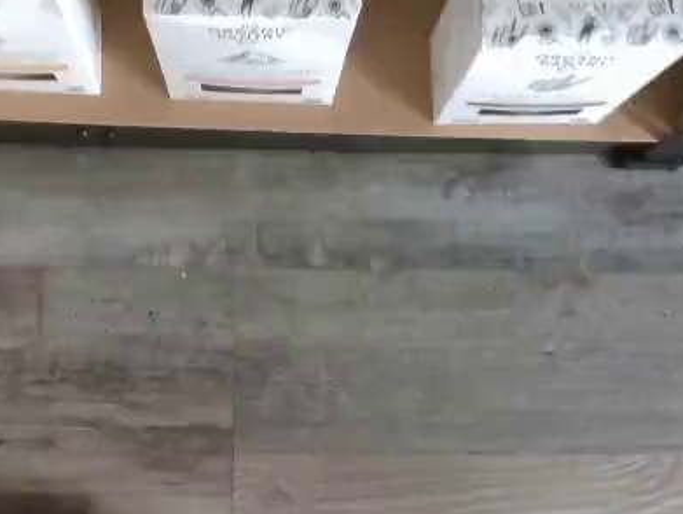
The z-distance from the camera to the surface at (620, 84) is 27 inches.
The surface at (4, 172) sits 32 inches from the camera.
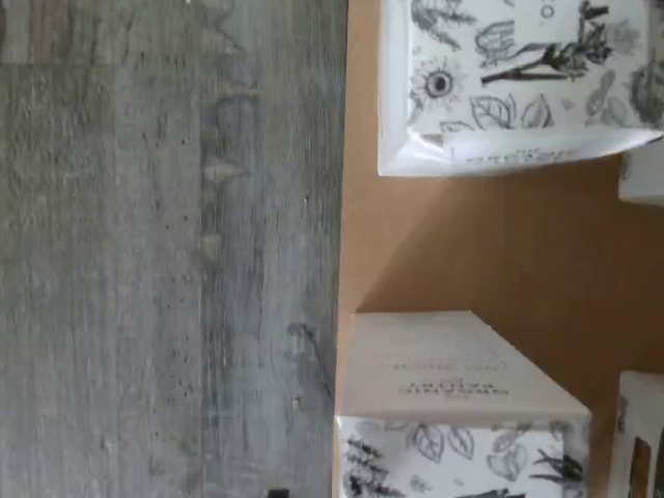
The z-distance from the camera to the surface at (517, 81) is 6 inches.
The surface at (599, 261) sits 13 inches from the camera.
